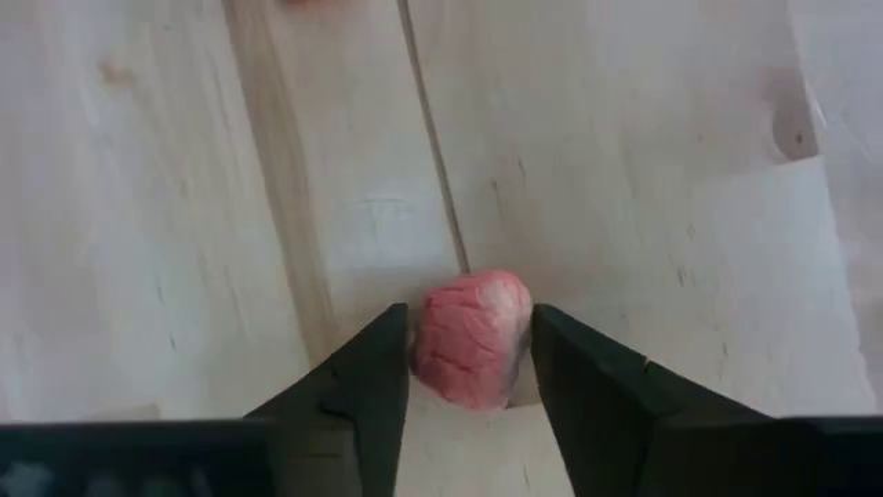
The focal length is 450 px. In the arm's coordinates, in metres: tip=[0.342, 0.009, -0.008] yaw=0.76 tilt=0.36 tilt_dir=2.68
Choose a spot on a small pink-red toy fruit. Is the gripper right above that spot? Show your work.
Small pink-red toy fruit: pixel (471, 338)
Where the gripper would land: (484, 326)
Gap right in the picture ≈ -0.002 m
Gap up in the picture ≈ -0.001 m
Picture right, in the arm's axes = (cos(yaw), sin(yaw)) = (cos(0.76), sin(0.76)) = (0.725, 0.689)
Picture up, in the arm's axes = (-sin(yaw), cos(yaw)) = (-0.689, 0.725)
Move = gap right × picture right + gap up × picture up = -0.002 × (0.725, 0.689) + (-0.001) × (-0.689, 0.725) = (-0.001, -0.002) m
Target = tip + move = (0.342, 0.009) + (-0.001, -0.002) = (0.341, 0.007) m
Distance to move = √((-0.001)² + (-0.002)²) = 0.002 m
Lined up (within 0.02 m)? 0.002 < 0.02, so yes
